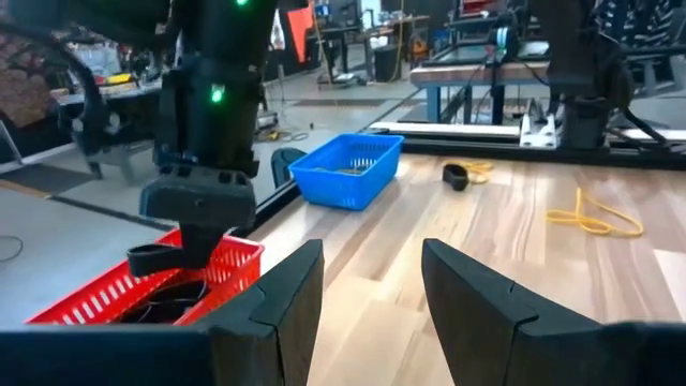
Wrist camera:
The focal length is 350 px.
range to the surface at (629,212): 37.8 centimetres
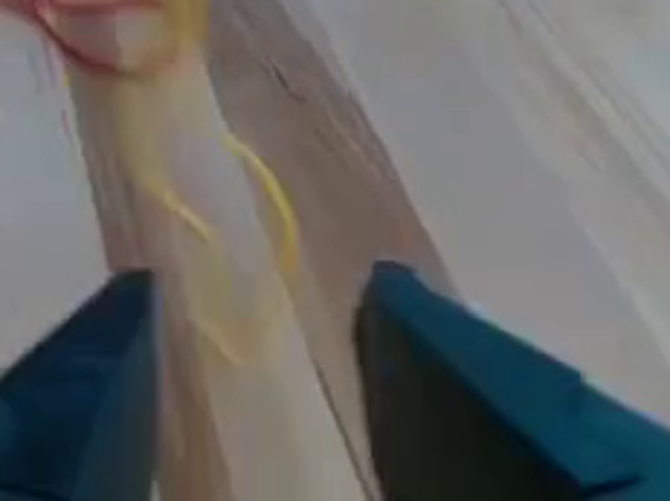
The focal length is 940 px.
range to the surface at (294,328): 24.2 centimetres
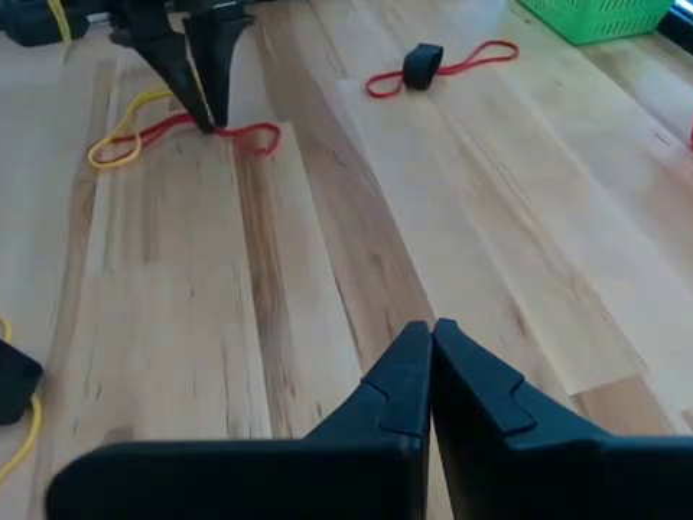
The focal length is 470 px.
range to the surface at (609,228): 26.6 centimetres
